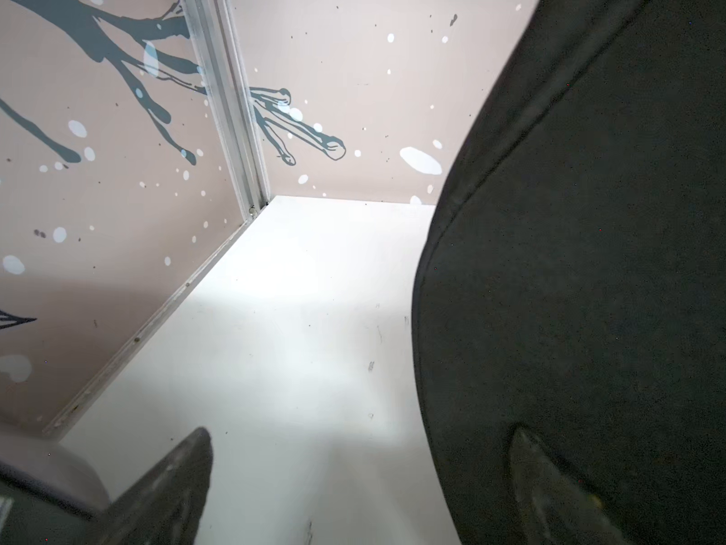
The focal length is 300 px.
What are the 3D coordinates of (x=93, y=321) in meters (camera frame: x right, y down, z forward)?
(-0.265, 0.045, 0.297)

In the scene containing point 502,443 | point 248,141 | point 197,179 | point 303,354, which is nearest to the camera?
point 502,443

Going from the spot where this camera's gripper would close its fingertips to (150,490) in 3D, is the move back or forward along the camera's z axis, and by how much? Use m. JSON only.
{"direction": "back", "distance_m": 0.027}

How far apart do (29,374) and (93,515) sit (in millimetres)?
219

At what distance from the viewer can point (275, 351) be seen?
26.3 centimetres

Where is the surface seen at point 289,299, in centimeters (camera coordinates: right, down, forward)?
(-7.5, 2.6, 31.1)

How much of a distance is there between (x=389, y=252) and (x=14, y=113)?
0.340 m

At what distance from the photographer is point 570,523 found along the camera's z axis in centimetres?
7.0

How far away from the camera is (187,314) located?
0.298 metres

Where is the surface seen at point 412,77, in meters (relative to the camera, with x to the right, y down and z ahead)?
(0.064, -0.237, 0.393)

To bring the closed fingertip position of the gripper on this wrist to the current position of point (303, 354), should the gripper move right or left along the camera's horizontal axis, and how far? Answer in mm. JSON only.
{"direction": "left", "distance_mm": 49}

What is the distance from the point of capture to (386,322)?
28.4 centimetres

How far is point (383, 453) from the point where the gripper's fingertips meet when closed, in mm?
120

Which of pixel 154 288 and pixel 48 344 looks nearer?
pixel 48 344

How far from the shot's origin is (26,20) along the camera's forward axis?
0.225 meters

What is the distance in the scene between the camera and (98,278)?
298mm

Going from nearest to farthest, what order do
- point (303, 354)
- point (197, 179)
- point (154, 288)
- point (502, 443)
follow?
point (502, 443) < point (303, 354) < point (154, 288) < point (197, 179)

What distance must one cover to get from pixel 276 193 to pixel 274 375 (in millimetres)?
356

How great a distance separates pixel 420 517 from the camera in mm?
174

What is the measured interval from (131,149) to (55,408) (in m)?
0.241

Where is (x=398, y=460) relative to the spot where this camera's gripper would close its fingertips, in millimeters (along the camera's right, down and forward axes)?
(23, 63, 100)

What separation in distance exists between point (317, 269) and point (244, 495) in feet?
0.683

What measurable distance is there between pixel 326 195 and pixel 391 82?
0.185 metres

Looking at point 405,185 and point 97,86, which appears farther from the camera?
point 405,185

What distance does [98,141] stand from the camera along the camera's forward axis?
285 millimetres

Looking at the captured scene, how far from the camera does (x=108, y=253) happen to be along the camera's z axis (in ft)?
1.004

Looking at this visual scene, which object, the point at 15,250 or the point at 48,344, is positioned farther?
the point at 48,344
